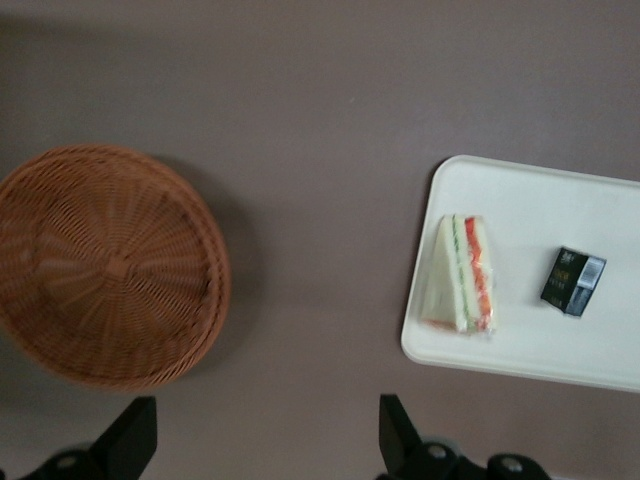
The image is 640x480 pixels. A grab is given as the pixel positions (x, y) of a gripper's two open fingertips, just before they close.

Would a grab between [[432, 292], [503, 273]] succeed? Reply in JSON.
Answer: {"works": true}

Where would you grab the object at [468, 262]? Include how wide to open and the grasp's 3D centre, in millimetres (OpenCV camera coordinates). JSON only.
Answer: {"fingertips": [[435, 287], [502, 285]], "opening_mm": 80, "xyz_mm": [177, 50, 469]}

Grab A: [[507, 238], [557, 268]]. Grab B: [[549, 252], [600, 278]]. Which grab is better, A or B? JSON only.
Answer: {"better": "B", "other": "finger_hits_object"}

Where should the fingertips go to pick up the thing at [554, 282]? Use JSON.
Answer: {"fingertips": [[552, 313], [585, 247]]}

